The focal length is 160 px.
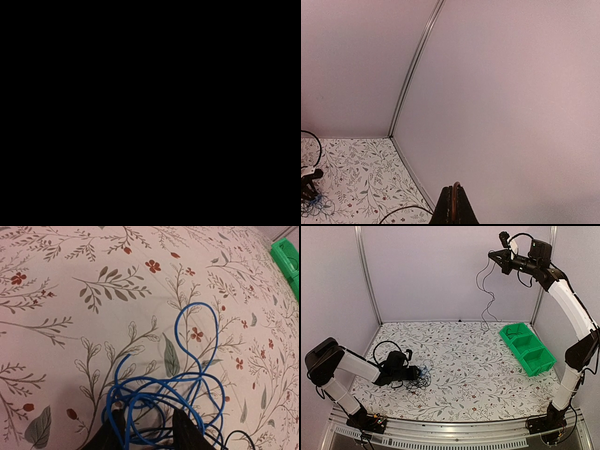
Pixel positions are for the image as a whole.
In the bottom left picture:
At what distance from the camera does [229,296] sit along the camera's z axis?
0.586 ft

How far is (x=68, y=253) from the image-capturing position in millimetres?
121

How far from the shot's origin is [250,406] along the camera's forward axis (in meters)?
0.139

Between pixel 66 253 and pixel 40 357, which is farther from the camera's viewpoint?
pixel 66 253

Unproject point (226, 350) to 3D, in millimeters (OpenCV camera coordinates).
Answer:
(79, 15, 148)

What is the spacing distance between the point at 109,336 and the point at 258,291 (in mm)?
249

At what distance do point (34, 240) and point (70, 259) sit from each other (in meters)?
0.055

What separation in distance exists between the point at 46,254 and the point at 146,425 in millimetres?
167

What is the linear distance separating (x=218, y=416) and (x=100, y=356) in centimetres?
11.1

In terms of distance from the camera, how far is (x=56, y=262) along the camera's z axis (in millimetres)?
115

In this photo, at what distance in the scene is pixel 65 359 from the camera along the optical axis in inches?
3.80

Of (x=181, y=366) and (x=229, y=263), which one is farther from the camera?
(x=229, y=263)

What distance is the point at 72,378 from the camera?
95 mm

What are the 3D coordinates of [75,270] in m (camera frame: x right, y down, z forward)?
(-0.062, -0.056, 0.119)

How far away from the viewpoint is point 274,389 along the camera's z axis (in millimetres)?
163

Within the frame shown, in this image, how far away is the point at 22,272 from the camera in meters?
0.101

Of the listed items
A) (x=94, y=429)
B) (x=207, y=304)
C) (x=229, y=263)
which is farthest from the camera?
(x=229, y=263)
